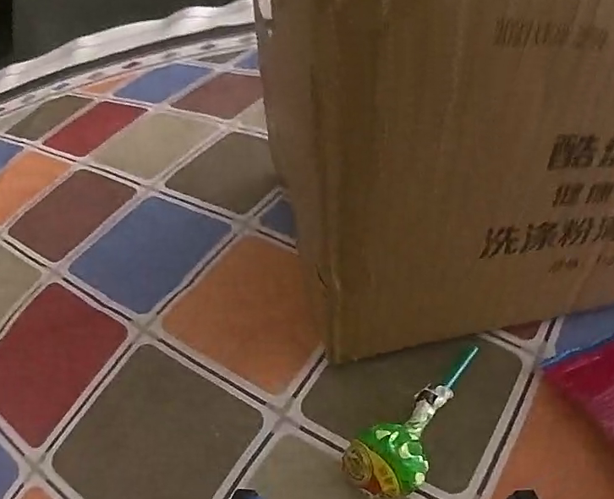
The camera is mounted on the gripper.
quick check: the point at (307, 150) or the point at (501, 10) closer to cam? the point at (501, 10)
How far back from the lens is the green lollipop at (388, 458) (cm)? about 14.4 centimeters
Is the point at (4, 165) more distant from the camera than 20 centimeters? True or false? true
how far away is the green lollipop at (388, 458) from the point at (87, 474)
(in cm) about 11.5 centimeters
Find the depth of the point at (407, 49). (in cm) about 11.0 centimeters
